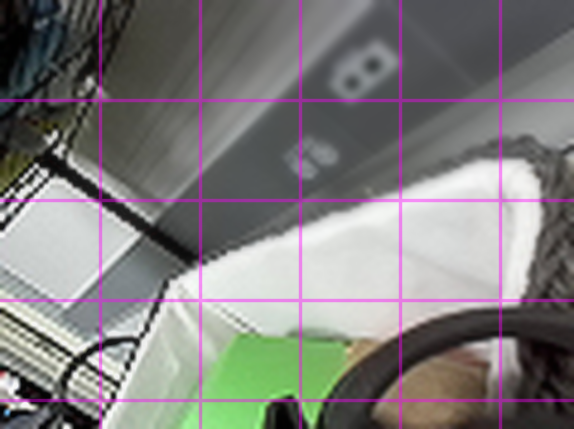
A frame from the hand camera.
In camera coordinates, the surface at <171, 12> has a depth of 499 mm.
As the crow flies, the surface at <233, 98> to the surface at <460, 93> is 277 mm.
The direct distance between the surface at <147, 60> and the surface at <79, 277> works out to 839 mm.
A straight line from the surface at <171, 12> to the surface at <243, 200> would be 276 mm long.
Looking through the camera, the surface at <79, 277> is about 1173 mm away.
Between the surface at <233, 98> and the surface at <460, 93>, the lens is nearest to the surface at <460, 93>.
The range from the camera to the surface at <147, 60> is 564 mm.
